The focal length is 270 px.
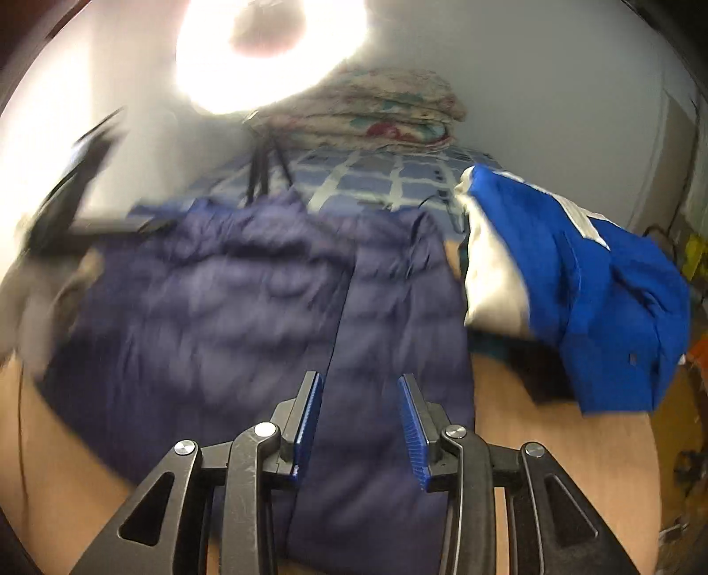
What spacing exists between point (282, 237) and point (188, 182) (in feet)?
1.772

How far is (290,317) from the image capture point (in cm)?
22.8

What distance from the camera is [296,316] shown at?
9.00 inches

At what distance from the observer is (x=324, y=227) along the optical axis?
1.043ft

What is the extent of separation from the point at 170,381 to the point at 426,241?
0.292m

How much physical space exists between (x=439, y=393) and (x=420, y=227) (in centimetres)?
20.4

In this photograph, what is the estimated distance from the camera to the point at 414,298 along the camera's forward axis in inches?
9.53

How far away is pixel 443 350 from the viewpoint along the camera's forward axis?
0.210m

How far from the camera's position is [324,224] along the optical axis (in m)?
0.321

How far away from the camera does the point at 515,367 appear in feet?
0.740

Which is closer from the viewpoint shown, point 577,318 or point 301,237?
point 577,318

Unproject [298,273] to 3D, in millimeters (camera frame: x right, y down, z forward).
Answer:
(-55, -30, 261)

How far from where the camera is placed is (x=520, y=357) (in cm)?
23.0

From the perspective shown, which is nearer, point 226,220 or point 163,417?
point 163,417

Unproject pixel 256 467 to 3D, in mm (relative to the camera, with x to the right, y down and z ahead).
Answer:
(-26, 42, 59)

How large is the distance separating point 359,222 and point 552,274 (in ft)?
0.738

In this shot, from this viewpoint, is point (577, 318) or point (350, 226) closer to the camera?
point (577, 318)

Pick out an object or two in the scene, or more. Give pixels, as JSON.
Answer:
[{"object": "folded floral quilt", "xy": [389, 115]}]
